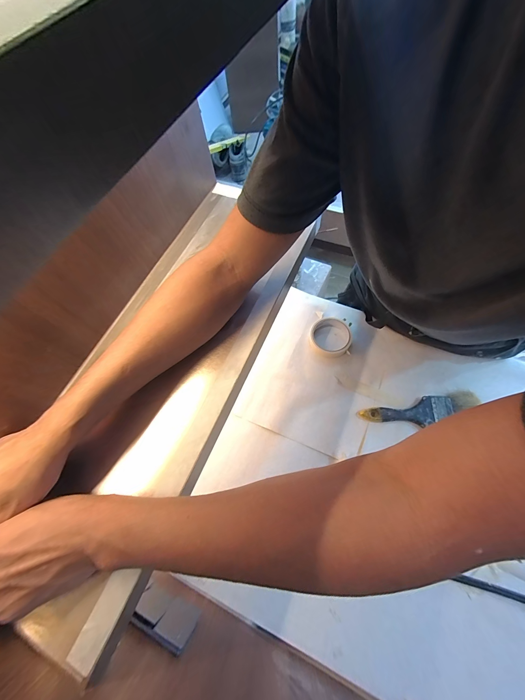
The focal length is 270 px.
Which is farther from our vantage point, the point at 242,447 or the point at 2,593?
the point at 242,447

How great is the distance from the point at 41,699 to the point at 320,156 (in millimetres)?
490

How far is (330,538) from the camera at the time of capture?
0.527ft

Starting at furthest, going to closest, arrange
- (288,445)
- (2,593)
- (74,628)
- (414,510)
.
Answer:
(288,445), (74,628), (2,593), (414,510)

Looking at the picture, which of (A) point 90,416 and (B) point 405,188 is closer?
(B) point 405,188

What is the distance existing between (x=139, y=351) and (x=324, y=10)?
307 mm

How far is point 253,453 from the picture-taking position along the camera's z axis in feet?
1.709

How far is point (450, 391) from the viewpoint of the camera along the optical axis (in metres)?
0.534

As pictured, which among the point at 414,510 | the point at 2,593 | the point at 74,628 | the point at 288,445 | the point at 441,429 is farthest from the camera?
the point at 288,445

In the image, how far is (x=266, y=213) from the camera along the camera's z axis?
0.881 feet

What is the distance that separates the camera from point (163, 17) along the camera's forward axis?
0.259 m

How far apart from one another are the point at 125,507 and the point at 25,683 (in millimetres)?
137

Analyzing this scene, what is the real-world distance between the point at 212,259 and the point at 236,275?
0.107 feet

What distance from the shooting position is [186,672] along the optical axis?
283mm

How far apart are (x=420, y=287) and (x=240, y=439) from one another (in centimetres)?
41.1

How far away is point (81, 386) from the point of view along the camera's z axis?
256mm

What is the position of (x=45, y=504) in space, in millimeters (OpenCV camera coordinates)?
(-200, 143, 246)

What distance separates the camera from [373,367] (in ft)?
1.881

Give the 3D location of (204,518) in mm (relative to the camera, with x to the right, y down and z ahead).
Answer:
(-45, 131, 206)

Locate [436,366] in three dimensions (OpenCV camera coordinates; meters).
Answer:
(0.370, 0.035, 0.565)

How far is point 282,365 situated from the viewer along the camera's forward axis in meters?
0.588

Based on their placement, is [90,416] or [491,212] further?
[90,416]

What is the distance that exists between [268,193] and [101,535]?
343 millimetres
